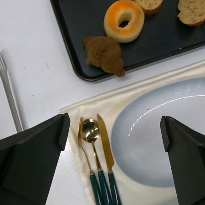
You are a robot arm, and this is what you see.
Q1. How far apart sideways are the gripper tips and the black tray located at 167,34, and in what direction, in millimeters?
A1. 110 to the right

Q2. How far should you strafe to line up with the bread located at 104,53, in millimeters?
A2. 27 to the left

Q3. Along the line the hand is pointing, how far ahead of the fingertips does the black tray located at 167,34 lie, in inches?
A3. 11.8

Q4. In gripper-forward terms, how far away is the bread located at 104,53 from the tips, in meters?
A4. 0.195

